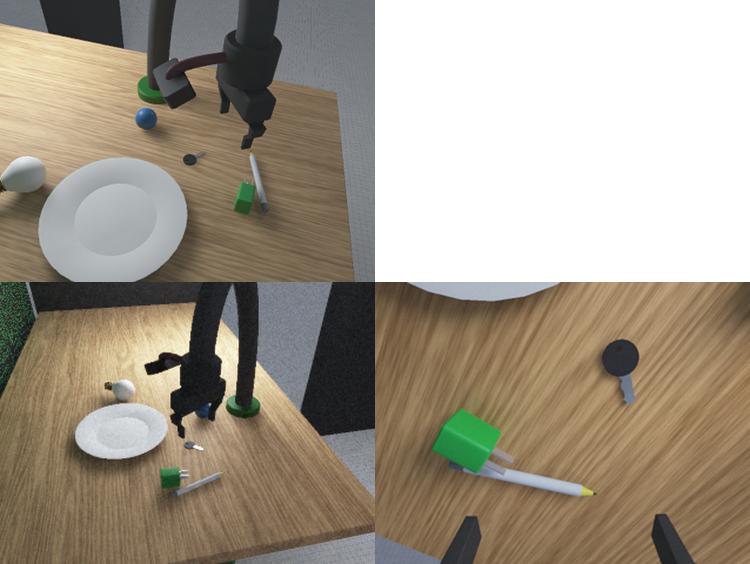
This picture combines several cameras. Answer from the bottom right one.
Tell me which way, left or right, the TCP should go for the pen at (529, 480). left
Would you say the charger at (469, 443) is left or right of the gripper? left
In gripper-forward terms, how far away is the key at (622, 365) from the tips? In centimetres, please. 9.6
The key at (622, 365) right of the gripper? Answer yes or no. yes
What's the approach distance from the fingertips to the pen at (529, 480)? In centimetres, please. 9.1
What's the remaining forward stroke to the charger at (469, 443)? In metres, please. 0.069
